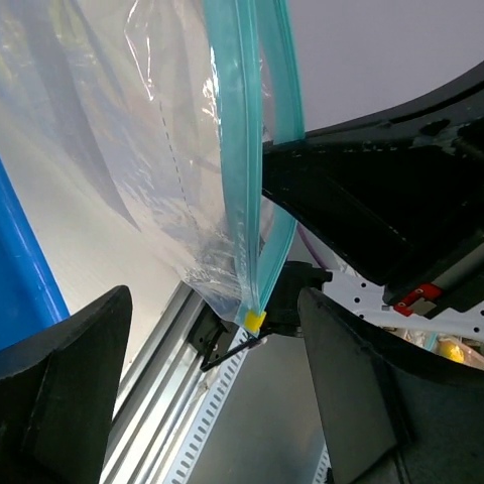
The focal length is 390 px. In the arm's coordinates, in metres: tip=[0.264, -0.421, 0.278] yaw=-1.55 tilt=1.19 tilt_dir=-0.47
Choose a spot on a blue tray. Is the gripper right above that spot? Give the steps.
Blue tray: pixel (0, 296)
Going straight down, the gripper lands at: (45, 289)
Error right in the image ≈ -0.012 m
Error up in the image ≈ -0.006 m
Image right, in the arm's axes = (cos(yaw), sin(yaw)) = (cos(-1.55), sin(-1.55)) = (0.021, -1.000)
Image up, in the arm's axes = (-sin(yaw), cos(yaw)) = (1.000, 0.021)
Move = error right * image right + error up * image up = -0.012 * (0.021, -1.000) + (-0.006) * (1.000, 0.021) = (-0.006, 0.012) m
Target = tip + move = (0.264, -0.421) + (-0.006, 0.012) = (0.258, -0.409) m
Distance to move = sqrt((-0.006)^2 + 0.012^2) = 0.013 m
Lined up (within 0.02 m)? 0.013 < 0.02, so yes
